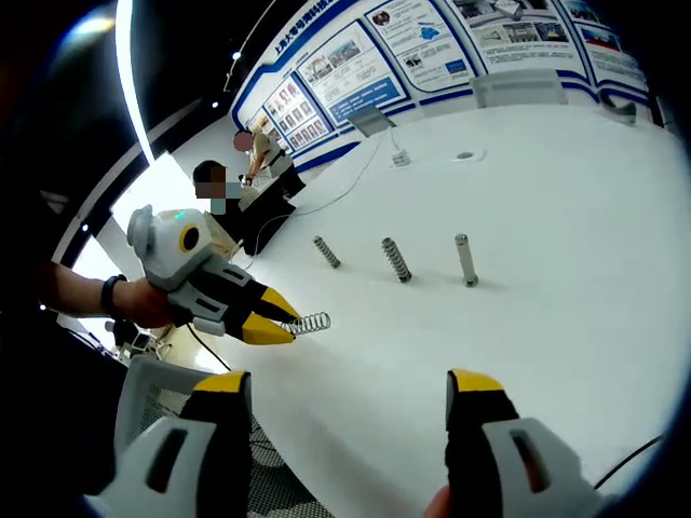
Q1. Is the bare pin at (463, 259) further away from the camera than the spot at pixel (444, 109)? Yes or no?
A1. no

Q2. Say the depth of the spot at pixel (367, 179). Reply in plain English.
A2. Estimated at 58 cm.

Q3. What distance is the spot at pixel (166, 356) from the camera at? Reply in plain English.
A3. About 246 cm from the camera.

Q4. Tell me how far into the scene the spot at pixel (221, 127) sits, measured from the camera. Reply in plain English.
A4. 358 cm or so.

Q5. What is the distance between the camera and the spot at pixel (299, 91)? Reply in plain English.
A5. I'd estimate 233 cm.

Q6. How much distance separates the camera from the spot at pixel (255, 101)? Reply in plain English.
A6. The camera is 289 cm from the spot at pixel (255, 101).

